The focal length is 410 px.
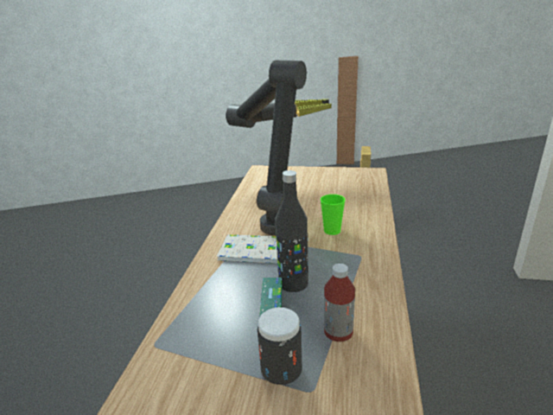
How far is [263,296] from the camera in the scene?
937 millimetres

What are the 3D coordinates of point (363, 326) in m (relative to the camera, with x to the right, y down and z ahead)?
(0.190, 0.260, 0.898)

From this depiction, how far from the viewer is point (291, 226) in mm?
926

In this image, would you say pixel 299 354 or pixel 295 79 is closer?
pixel 299 354

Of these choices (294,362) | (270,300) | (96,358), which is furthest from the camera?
(96,358)

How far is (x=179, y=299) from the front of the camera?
1.01m

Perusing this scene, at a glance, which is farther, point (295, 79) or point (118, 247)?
point (118, 247)

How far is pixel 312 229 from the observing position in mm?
1280

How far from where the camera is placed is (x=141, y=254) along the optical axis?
2554 millimetres

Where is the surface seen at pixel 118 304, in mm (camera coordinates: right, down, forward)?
(-820, 506, 2135)

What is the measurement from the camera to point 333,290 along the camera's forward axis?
812 millimetres

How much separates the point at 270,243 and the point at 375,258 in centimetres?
29.7

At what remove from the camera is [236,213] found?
54.98 inches

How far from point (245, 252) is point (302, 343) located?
360mm

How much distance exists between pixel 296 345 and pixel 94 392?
51.17 inches

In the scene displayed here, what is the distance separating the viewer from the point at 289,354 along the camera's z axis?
0.73 m

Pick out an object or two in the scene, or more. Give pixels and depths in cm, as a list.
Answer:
- cup (332, 213): 120.0 cm
- book (249, 249): 116.7 cm
- jar (280, 346): 71.9 cm
- bottle (339, 305): 81.5 cm

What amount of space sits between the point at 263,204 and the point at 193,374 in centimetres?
55.9
